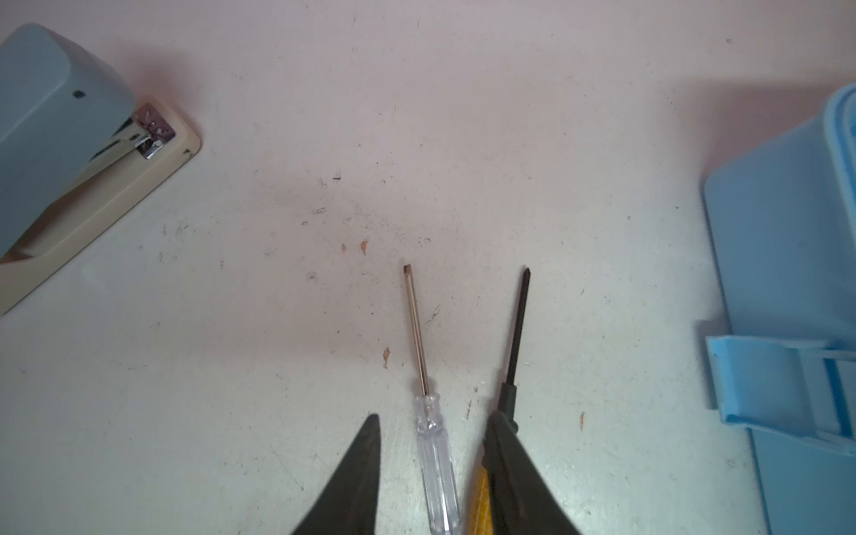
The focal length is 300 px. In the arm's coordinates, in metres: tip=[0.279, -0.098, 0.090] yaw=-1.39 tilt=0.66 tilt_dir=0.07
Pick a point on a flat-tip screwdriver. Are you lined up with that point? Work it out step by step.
Flat-tip screwdriver: at (432, 437)
Spot straight below the gripper: (415, 384)
Error right in the image ≈ 0.010 m
Error up in the image ≈ -0.027 m
Image right, in the arm's axes = (cos(yaw), sin(yaw)) = (cos(-1.39), sin(-1.39)) = (0.180, -0.984)
Image up, in the arm's axes = (-sin(yaw), cos(yaw)) = (0.984, 0.180)
Move = error right × image right + error up × image up = 0.010 × (0.180, -0.984) + (-0.027) × (0.984, 0.180) = (-0.025, -0.015) m
Target = tip + move = (0.279, -0.098) + (-0.025, -0.015) = (0.254, -0.113) m
Length of the move = √((-0.025)² + (-0.015)²) = 0.029 m
Lined up (within 0.02 m)? 0.029 ≥ 0.02, so no
